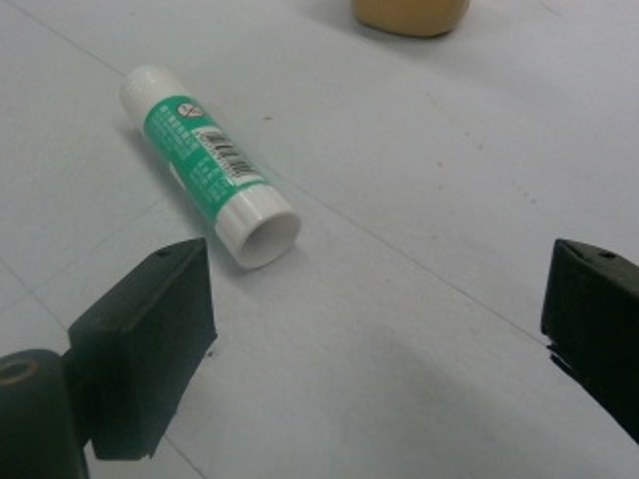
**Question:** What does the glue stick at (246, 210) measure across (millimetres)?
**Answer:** The real-world width of the glue stick at (246, 210) is close to 23 mm.

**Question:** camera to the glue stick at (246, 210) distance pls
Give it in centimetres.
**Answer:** The range from the camera to the glue stick at (246, 210) is 13.6 cm.

